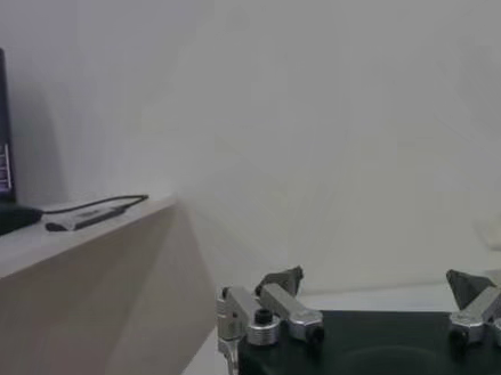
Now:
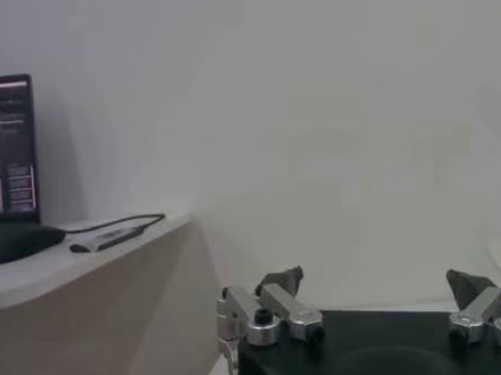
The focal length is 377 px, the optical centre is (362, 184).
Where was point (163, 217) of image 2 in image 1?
[146, 197]
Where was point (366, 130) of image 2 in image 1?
[355, 111]
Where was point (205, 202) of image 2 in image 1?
[190, 184]
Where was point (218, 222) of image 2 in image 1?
[203, 205]
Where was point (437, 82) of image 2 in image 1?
[427, 62]
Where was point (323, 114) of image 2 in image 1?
[311, 94]
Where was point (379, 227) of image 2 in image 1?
[368, 209]
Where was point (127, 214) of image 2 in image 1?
[108, 195]
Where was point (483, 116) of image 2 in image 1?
[473, 98]
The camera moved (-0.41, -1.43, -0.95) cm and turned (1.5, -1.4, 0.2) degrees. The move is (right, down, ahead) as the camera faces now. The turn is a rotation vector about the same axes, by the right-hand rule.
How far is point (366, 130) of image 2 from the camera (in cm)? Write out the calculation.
In image 1: (355, 111)
Lens distortion: small
Without the rotation = (355, 111) rotated by (-1.5, 1.4, -0.2) degrees = (364, 121)
Parallax in y = 121 - 130 = -9 px, too small to triangulate
Depth by eye: about 65.8 cm
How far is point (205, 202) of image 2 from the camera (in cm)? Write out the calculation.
In image 1: (190, 184)
Lens distortion: small
Without the rotation = (190, 184) rotated by (-1.5, 1.4, -0.2) degrees = (201, 194)
Parallax in y = 194 - 202 = -8 px, too small to triangulate
Depth by eye: about 68.5 cm
